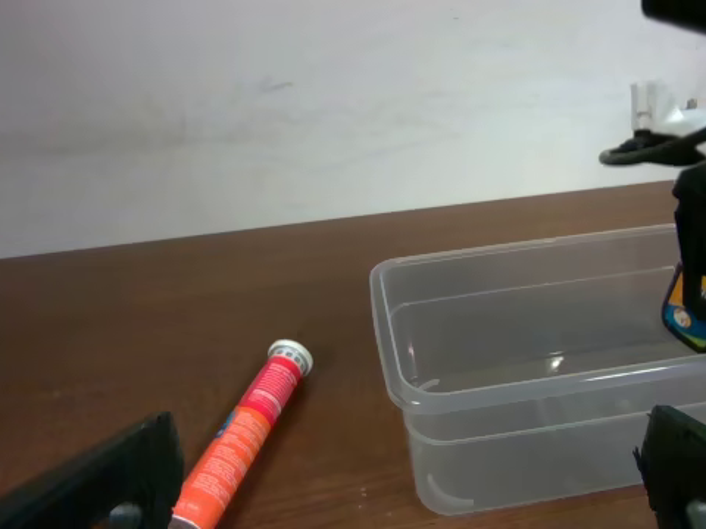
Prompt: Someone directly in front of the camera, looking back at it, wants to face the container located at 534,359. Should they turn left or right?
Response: left

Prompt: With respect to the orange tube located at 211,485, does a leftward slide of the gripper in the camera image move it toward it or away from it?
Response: toward it

